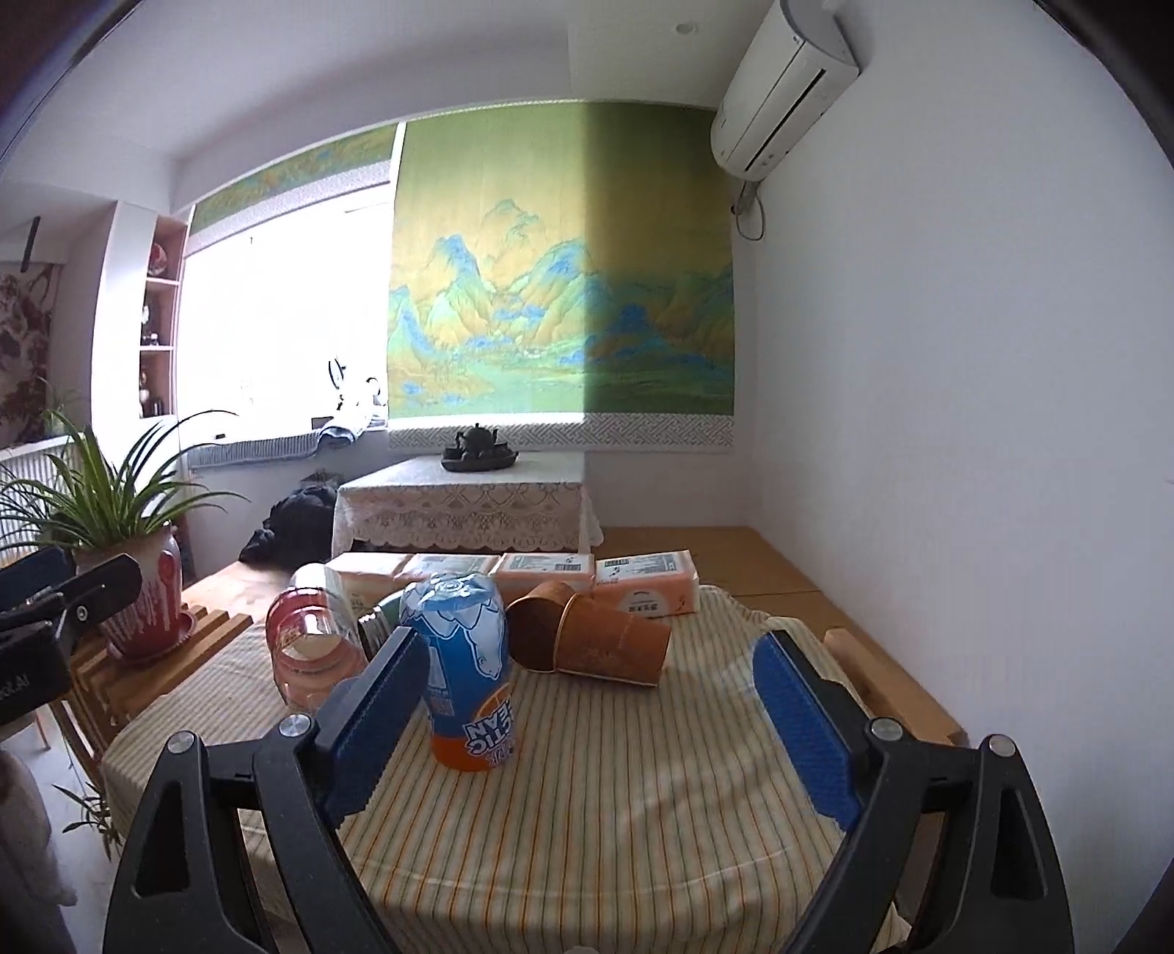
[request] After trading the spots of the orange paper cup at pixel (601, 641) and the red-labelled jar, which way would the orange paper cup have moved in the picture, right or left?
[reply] left
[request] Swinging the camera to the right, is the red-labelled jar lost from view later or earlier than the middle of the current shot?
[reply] earlier
